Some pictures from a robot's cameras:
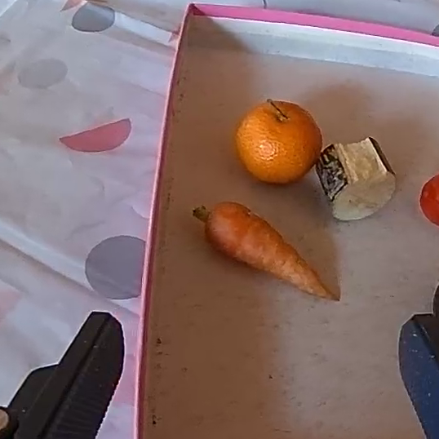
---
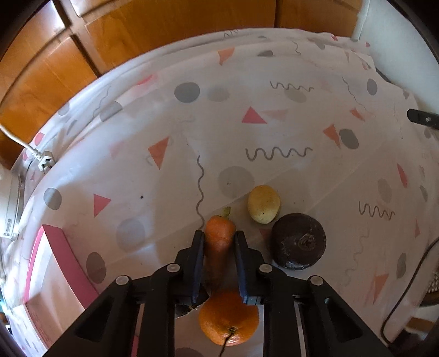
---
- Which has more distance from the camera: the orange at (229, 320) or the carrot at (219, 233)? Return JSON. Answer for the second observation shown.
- {"value": "carrot"}
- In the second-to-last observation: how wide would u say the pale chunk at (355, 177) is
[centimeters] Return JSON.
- {"value_cm": 3.1}
